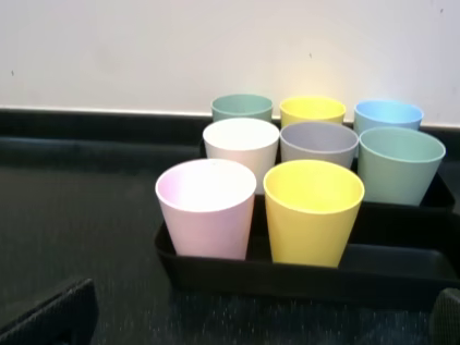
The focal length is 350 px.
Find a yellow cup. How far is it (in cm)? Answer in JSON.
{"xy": [313, 188], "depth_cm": 33.7}
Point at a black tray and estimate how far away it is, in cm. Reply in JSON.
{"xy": [418, 254], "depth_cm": 35.7}
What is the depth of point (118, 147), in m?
0.576
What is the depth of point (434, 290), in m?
0.277
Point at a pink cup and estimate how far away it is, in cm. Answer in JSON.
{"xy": [204, 188], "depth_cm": 33.4}
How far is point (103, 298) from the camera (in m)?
0.310
